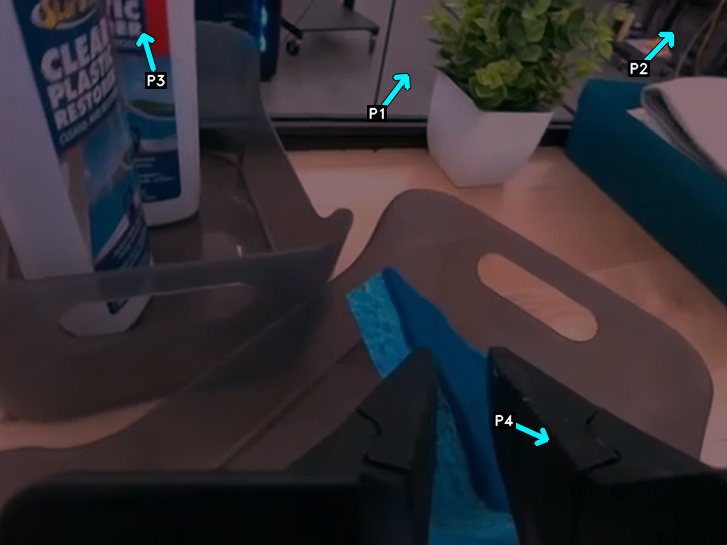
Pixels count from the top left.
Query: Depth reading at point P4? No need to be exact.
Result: around 0.07 m
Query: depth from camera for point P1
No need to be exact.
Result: around 2.74 m
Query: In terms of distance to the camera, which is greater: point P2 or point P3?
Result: point P2
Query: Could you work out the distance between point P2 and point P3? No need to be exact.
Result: around 4.84 m
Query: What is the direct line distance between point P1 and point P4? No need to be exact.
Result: around 2.91 m
